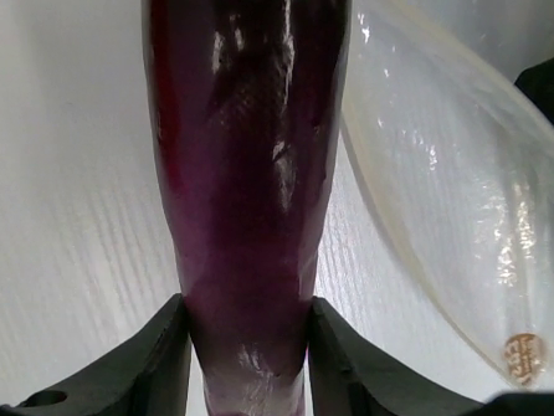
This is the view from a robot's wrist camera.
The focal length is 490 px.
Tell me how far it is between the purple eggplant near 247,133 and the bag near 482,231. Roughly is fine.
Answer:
15 cm
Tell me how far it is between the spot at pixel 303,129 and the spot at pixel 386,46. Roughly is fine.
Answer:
12 cm
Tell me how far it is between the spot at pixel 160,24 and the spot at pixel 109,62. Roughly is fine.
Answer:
11 cm
